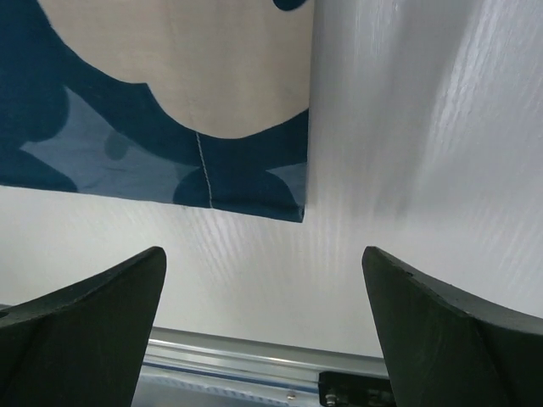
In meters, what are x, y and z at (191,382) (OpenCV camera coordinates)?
(-0.095, 0.210, 0.392)

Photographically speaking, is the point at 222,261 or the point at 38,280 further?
the point at 38,280

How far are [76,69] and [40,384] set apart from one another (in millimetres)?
120

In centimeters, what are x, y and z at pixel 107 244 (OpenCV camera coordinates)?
(-11.2, 2.6, 22.6)

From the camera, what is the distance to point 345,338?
0.838ft

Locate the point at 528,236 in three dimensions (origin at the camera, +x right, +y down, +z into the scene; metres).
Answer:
(0.119, 0.014, 0.153)

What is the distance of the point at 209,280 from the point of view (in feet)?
0.763

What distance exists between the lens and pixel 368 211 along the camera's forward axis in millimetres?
160

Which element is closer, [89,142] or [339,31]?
[339,31]

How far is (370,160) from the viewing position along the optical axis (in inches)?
5.51

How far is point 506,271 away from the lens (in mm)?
171

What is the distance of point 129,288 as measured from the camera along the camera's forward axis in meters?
0.110

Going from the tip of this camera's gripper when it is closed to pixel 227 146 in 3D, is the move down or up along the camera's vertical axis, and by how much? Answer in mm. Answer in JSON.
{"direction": "up", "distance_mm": 47}

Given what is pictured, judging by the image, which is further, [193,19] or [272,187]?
[272,187]

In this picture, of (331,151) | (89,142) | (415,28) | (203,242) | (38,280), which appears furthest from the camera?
(38,280)

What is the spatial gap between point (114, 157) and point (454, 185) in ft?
0.525

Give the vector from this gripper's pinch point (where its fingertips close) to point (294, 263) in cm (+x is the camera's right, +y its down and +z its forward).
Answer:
(1.8, 1.4, 5.0)

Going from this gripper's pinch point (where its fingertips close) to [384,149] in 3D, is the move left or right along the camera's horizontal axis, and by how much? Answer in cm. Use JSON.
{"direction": "right", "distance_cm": 5.0}

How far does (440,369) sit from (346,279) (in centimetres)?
11.7

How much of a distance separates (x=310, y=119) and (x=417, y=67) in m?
0.041

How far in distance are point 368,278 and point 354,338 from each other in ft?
0.432

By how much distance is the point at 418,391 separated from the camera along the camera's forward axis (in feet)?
0.316

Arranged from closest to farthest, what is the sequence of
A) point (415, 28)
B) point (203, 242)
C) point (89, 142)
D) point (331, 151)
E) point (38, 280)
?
point (415, 28)
point (331, 151)
point (89, 142)
point (203, 242)
point (38, 280)

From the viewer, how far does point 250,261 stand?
0.681 ft

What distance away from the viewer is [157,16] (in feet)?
0.379

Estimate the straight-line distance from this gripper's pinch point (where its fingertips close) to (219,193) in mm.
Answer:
40

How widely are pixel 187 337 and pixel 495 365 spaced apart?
0.298 meters
